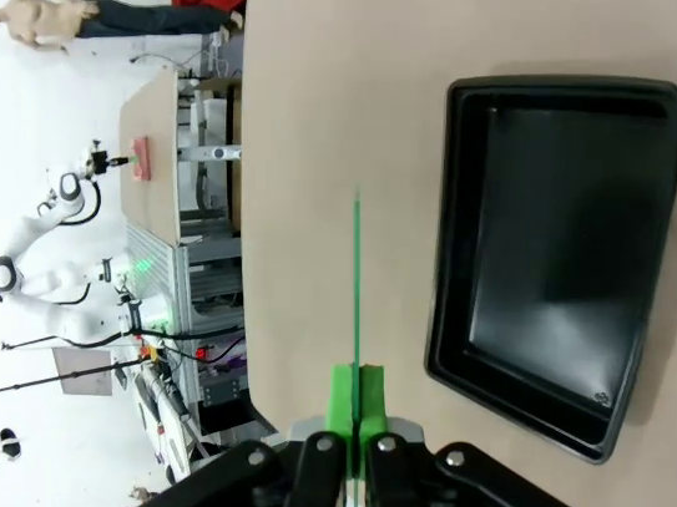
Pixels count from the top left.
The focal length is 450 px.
Query: Does the camera see the surface at x=540, y=427 from a shorter distance than the surface at x=111, y=502?
Result: Yes
Query: What is the distance between the surface at x=187, y=69 and the surface at x=190, y=50, measured point to point?
Result: 0.15 m
Query: the depth at the surface at x=77, y=232?
Result: 2.59 m
Query: Along the viewing direction, how far away is the surface at x=190, y=50?
Result: 2.88 m
